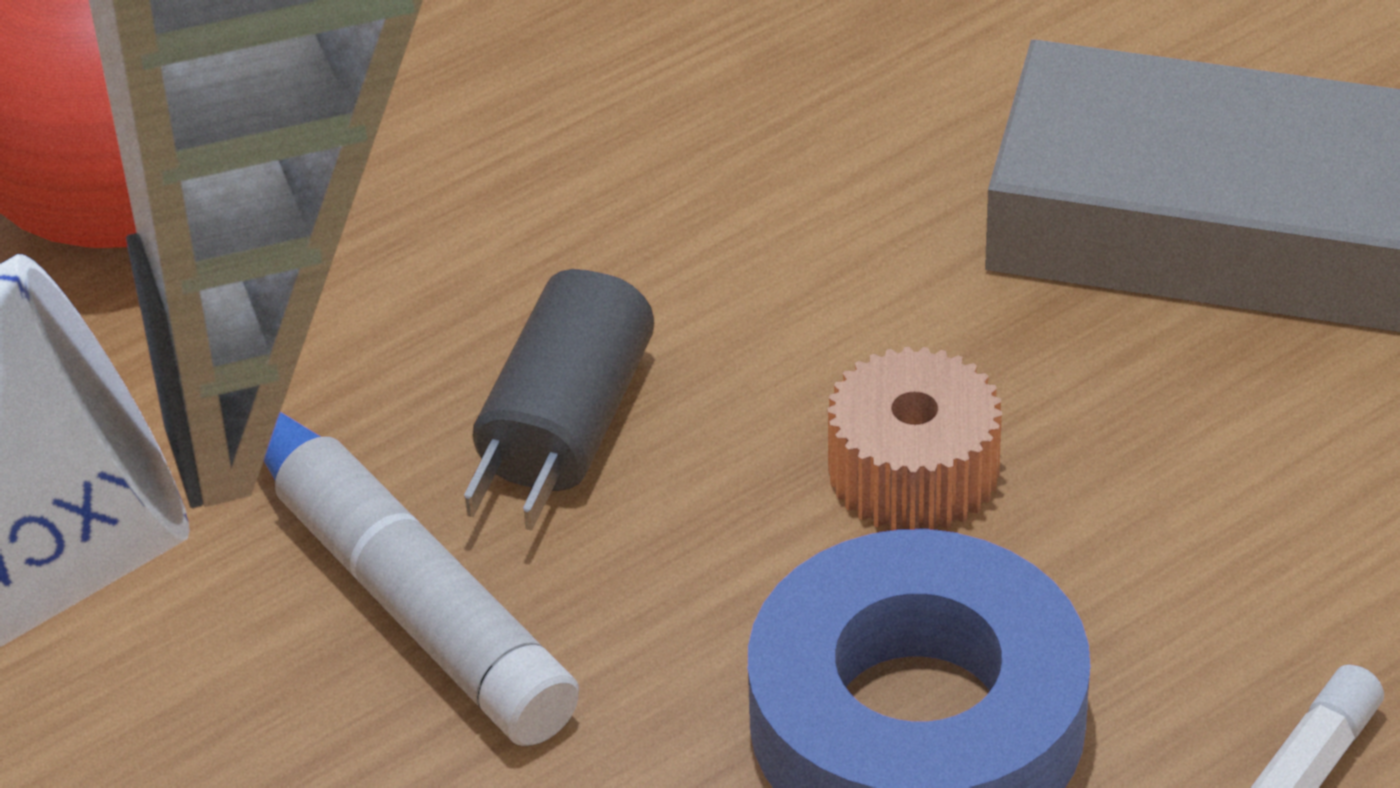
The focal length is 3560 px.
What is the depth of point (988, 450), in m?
0.72
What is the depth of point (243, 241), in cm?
34.0
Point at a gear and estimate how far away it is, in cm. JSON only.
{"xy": [914, 439], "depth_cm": 71.9}
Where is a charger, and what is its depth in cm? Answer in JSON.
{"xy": [560, 386], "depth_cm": 72.8}
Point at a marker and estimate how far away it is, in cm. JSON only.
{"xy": [421, 585], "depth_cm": 69.9}
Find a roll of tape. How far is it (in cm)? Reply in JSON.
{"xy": [918, 616], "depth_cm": 69.5}
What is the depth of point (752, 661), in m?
0.68
